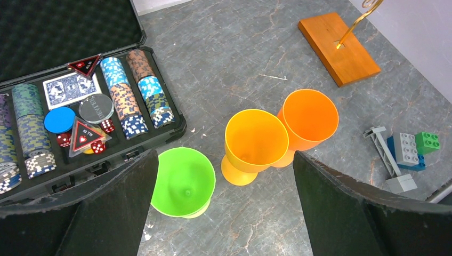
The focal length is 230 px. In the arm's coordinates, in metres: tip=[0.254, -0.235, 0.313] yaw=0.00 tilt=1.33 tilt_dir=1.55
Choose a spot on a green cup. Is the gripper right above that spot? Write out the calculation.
Green cup: at (184, 189)
Spot straight below the gripper: (214, 209)
Offset right in the picture ≈ -0.050 m
Offset up in the picture ≈ 0.025 m
Picture right, in the arm's axes = (cos(yaw), sin(yaw)) = (cos(0.00), sin(0.00)) = (1.000, 0.000)
Picture up, in the arm's axes = (-sin(yaw), cos(yaw)) = (0.000, 1.000)
Move = offset right × picture right + offset up × picture up = -0.050 × (1.000, 0.000) + 0.025 × (0.000, 1.000) = (-0.050, 0.025) m
Goal = tip + move = (0.254, -0.235) + (-0.050, 0.025) = (0.204, -0.210) m
Distance to move = √((-0.050)² + 0.025²) = 0.056 m
Lined up (within 0.02 m)? 0.056 ≥ 0.02, so no
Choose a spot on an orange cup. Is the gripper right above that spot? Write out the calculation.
Orange cup: at (256, 138)
Spot straight below the gripper: (214, 209)
Offset right in the picture ≈ 0.063 m
Offset up in the picture ≈ 0.098 m
Picture right, in the arm's axes = (cos(yaw), sin(yaw)) = (cos(0.00), sin(0.00)) = (1.000, 0.000)
Picture up, in the arm's axes = (-sin(yaw), cos(yaw)) = (0.000, 1.000)
Move = offset right × picture right + offset up × picture up = 0.063 × (1.000, 0.000) + 0.098 × (0.000, 1.000) = (0.063, 0.098) m
Goal = tip + move = (0.254, -0.235) + (0.063, 0.098) = (0.317, -0.137) m
Distance to move = √(0.063² + 0.098²) = 0.117 m
Lined up (within 0.02 m)? 0.117 ≥ 0.02, so no
